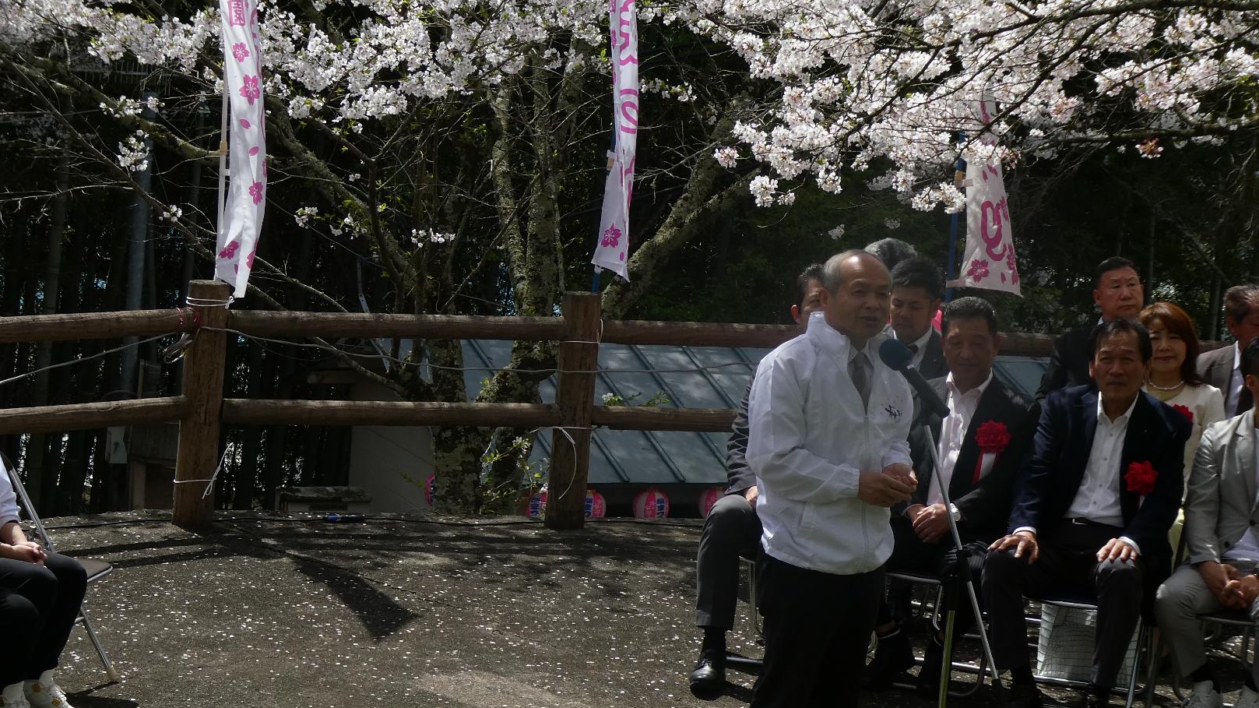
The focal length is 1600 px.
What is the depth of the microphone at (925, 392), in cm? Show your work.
Edges: (884, 340), (946, 415)
True span across the view ≈ 26.7 cm
Span in the image = √((946 - 884)² + (415 - 340)²) = 97 px
Distance = focal length · true span / span in the image = 1600 · 26.7 / 97 = 440.4 cm
